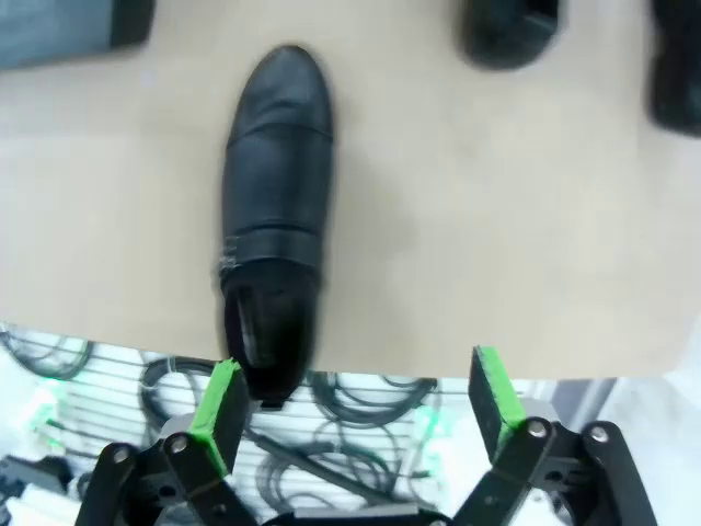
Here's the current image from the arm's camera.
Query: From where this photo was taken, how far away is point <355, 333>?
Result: About 14 inches.
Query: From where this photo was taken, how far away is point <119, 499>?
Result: About 3 inches.
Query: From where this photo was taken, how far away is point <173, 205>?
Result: About 12 inches.
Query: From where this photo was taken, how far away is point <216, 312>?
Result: About 14 inches.
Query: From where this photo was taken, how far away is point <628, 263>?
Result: About 14 inches.
